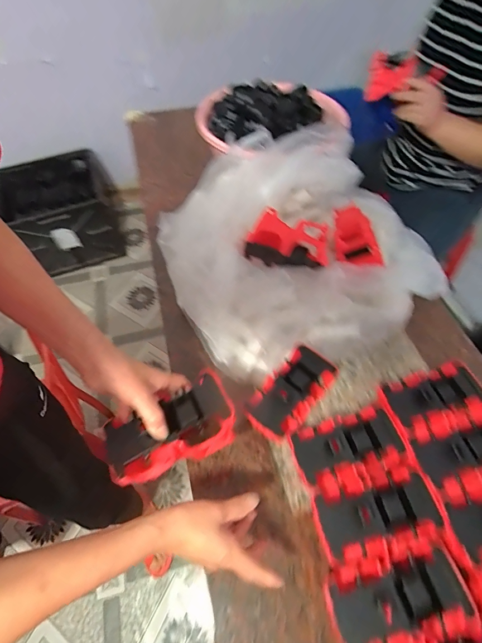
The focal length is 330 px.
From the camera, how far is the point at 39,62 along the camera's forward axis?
153.0cm

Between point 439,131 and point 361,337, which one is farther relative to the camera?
point 439,131

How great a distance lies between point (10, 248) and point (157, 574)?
3.277ft

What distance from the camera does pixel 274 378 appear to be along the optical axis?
529 millimetres

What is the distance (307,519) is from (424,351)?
1.279 feet

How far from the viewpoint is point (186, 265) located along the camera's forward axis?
592 millimetres

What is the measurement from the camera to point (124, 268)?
1.597 m

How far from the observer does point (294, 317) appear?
0.625 m

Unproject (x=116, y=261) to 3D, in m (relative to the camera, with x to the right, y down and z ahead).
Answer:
(-0.600, -0.290, 1.620)

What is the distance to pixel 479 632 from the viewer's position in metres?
0.367

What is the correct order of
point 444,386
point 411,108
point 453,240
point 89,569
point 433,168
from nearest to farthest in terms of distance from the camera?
point 89,569
point 444,386
point 411,108
point 433,168
point 453,240

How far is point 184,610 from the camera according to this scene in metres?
0.937

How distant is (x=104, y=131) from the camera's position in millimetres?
1644

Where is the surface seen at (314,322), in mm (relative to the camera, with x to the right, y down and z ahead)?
(138, 3, 624)

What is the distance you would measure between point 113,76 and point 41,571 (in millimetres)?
1822

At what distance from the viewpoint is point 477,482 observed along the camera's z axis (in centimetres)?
44.5

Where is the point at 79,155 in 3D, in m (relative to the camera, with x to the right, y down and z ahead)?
(-0.746, -0.767, 1.547)

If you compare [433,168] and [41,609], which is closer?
[41,609]

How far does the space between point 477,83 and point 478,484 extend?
89.2cm

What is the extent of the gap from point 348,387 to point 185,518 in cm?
38.3

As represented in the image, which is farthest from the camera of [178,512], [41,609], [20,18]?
[20,18]

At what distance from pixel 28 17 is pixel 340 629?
7.270 ft

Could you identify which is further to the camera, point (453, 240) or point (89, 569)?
point (453, 240)
